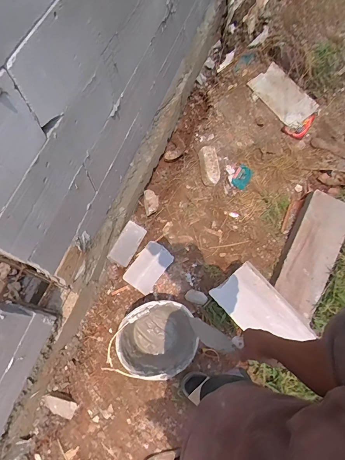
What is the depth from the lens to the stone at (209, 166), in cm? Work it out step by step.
Edge pixels: (206, 146), (212, 186)
Real size across the line of sight: about 19.6 cm
Size in pixels = sqrt((212 - 206)^2 + (186 - 146)^2) = 40 px
Focal length: about 290 px
Depth = focal length * real size / size in pixels = 290 * 19.6 / 40 = 142.1 cm
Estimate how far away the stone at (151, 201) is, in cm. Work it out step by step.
Edge pixels: (148, 189), (150, 215)
Real size across the line of sight: about 13.9 cm
Size in pixels = sqrt((150 - 148)^2 + (215 - 189)^2) = 26 px
Depth = focal length * real size / size in pixels = 290 * 13.9 / 26 = 155.0 cm
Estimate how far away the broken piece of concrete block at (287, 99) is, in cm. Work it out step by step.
Edge pixels: (259, 73), (307, 118)
Real size across the line of sight: about 35.0 cm
Size in pixels = sqrt((307 - 259)^2 + (118 - 73)^2) = 66 px
Depth = focal length * real size / size in pixels = 290 * 35.0 / 66 = 153.8 cm
